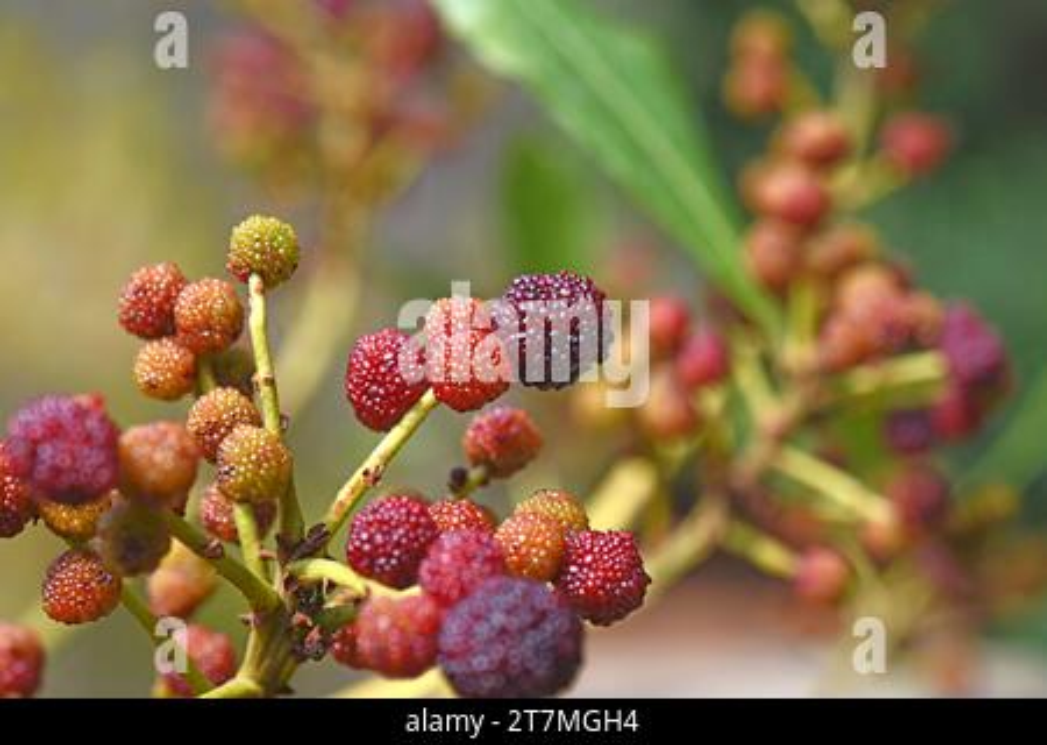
Guess how far the green stem at (378, 462) is from the lens. Report lengths in inches.
Answer: Roughly 6.1 inches.
What's the distance to the ripe red fruit at (510, 641) from the camera position in inches?
Answer: Roughly 5.5 inches.
How far is the point at (606, 571) from where the picture was taken in inches?
Answer: Roughly 6.0 inches.
